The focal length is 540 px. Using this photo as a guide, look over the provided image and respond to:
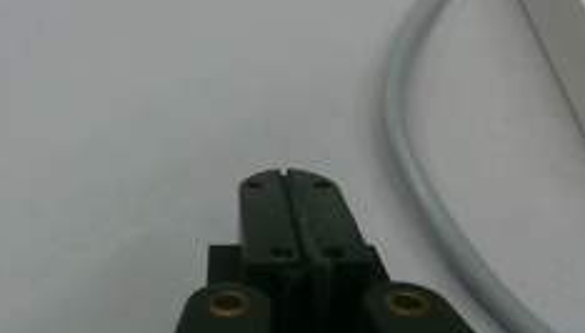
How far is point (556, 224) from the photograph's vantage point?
0.163 m

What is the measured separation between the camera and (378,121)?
184mm

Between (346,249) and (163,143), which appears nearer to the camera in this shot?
(346,249)

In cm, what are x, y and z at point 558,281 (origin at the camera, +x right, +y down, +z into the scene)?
(7.2, 3.2, 15.5)

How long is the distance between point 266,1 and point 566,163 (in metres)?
0.121

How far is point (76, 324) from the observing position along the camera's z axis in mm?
155

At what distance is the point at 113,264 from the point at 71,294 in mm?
16

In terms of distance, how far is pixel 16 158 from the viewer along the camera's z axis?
187 mm

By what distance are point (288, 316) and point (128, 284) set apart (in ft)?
0.312

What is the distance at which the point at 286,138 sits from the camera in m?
0.183

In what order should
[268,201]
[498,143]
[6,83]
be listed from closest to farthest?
[268,201]
[498,143]
[6,83]

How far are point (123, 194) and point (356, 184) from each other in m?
0.076

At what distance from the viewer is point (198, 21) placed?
0.212 metres

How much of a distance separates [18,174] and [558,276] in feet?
0.570

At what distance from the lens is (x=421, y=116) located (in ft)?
0.603

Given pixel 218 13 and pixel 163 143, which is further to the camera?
pixel 218 13

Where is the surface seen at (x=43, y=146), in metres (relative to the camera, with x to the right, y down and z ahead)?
(-0.090, -0.007, 0.188)

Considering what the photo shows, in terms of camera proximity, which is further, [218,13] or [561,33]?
[218,13]

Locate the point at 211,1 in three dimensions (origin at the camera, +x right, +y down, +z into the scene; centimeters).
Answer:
(-3.3, -6.6, 21.8)

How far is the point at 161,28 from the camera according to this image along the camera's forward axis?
0.696 feet

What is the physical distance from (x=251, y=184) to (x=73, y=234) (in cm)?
8.4

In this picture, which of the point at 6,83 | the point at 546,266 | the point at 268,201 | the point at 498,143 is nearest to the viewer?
the point at 268,201

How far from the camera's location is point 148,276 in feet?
0.531
